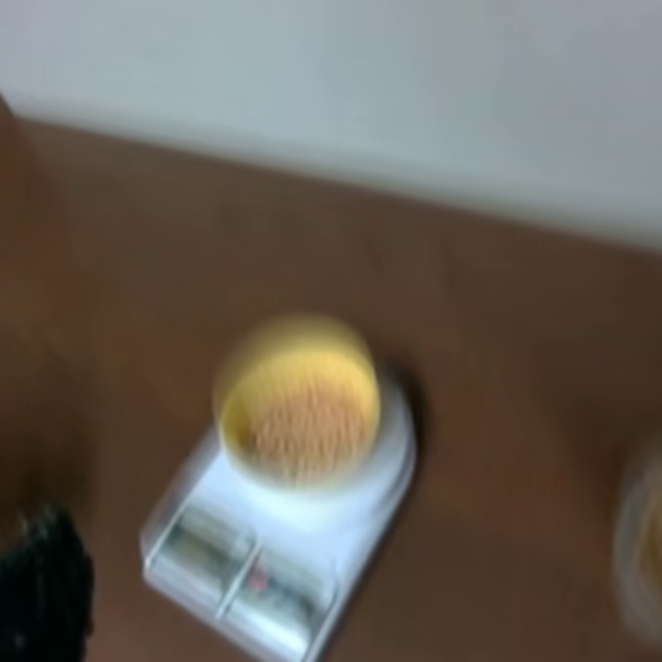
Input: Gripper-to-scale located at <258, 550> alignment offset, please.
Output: 7.6 centimeters left, 25.7 centimeters down
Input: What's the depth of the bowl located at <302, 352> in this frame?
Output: 46.4 centimeters
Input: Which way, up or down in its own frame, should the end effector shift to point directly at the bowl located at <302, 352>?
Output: down
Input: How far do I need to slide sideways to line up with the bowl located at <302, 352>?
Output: 4.7 centimeters left
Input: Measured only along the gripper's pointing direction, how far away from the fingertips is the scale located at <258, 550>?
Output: 25.6 centimeters
